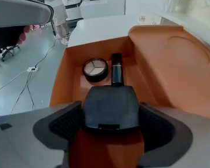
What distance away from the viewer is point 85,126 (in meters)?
0.11

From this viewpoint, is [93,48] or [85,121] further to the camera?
[93,48]

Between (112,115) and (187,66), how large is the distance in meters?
0.12

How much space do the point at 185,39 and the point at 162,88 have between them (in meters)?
0.14

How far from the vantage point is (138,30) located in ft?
0.43

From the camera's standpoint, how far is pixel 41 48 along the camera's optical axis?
66.75 inches

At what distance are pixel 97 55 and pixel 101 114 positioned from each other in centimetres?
11.2

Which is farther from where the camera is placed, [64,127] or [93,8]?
[93,8]

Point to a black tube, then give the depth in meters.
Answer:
[116, 69], 0.142 meters

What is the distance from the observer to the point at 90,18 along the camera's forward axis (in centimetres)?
94.7

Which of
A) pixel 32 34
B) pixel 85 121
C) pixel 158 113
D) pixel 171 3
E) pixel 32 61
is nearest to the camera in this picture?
pixel 158 113

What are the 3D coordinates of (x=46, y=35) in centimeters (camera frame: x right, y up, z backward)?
(-177.7, 134.0, -206.8)

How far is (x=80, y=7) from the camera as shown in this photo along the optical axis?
80.8cm

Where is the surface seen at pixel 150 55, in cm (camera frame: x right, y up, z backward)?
(6.1, 3.6, -10.3)

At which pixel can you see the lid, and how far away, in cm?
(188, 77), 7.8 cm

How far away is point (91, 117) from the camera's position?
0.11m

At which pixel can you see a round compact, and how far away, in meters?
(94, 69), 0.160 meters

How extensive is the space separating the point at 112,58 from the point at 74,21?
8.205 feet

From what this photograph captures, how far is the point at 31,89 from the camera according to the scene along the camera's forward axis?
1147mm

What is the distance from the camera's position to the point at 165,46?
11.0 centimetres
